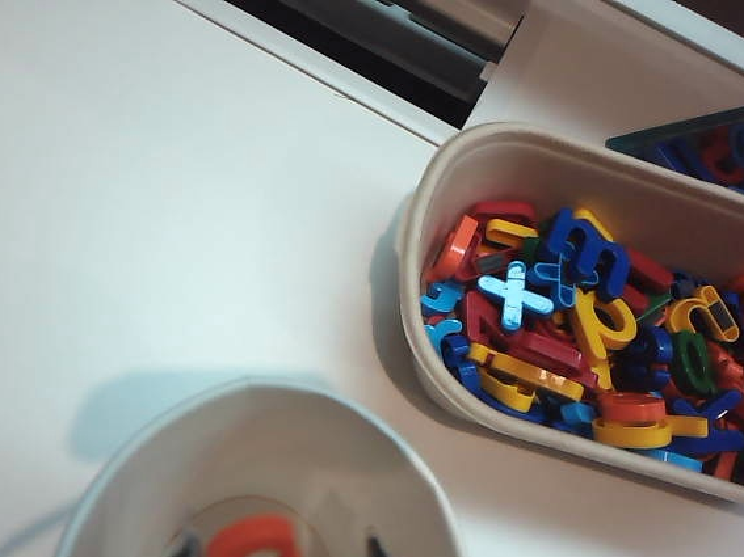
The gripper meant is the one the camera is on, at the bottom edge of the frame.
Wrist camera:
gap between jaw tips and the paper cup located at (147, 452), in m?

0.034 m

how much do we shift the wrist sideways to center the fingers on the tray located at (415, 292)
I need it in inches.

right by 1.2 in

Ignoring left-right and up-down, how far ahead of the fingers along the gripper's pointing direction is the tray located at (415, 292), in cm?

9.3 cm

